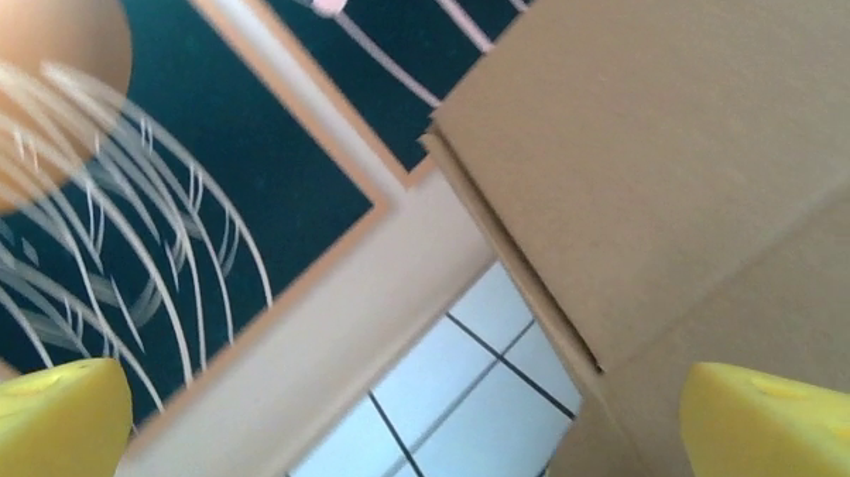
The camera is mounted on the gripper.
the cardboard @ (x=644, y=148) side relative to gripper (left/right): Right.
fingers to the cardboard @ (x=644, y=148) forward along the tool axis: 108 millimeters.
